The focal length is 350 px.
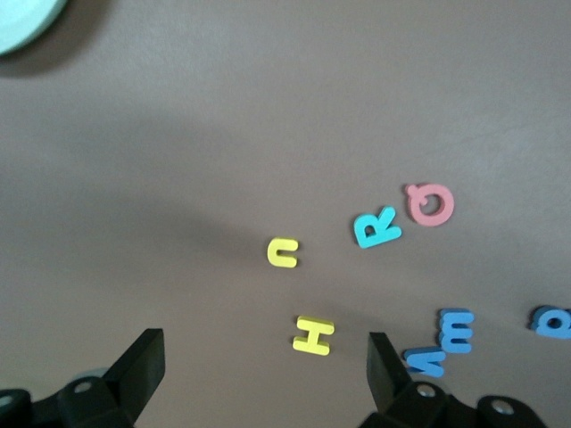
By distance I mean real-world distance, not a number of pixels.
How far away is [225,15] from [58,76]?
0.473 feet

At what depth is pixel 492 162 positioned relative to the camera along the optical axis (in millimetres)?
258

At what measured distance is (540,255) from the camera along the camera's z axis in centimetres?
26.8

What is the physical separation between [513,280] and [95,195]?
1.157 feet

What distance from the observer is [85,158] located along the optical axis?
11.35 inches

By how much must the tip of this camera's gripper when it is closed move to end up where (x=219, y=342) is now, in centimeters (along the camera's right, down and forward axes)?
(-5.2, 5.1, 14.8)

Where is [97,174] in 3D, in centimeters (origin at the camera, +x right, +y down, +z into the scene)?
(-16.1, -3.7, 29.0)

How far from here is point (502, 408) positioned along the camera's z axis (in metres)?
0.094

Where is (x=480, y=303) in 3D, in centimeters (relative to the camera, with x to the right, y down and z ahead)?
(15.7, 7.0, 28.1)

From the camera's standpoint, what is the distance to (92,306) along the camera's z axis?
31.8 centimetres

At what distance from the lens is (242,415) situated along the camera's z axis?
32.6 centimetres

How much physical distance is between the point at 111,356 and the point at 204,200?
0.597ft

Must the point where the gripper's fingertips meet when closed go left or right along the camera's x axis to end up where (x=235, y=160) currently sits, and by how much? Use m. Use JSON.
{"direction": "left", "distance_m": 0.032}

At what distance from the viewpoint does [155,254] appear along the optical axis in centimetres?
30.0

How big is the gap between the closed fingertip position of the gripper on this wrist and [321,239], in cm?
13.2

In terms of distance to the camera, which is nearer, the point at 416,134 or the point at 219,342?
the point at 416,134

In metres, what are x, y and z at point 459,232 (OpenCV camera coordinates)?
(0.135, 0.011, 0.271)

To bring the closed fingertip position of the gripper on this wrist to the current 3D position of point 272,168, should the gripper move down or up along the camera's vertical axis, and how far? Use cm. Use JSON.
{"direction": "up", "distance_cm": 10.2}

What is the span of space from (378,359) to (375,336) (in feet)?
0.047

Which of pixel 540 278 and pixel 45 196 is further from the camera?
pixel 45 196

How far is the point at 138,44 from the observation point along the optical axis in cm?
26.4

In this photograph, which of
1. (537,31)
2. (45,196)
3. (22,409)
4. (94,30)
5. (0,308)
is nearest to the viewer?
(22,409)

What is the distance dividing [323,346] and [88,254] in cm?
22.2

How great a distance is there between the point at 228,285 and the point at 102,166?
147 millimetres

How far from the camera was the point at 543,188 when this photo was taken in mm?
258

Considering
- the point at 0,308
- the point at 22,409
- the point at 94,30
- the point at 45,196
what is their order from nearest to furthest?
1. the point at 22,409
2. the point at 94,30
3. the point at 45,196
4. the point at 0,308
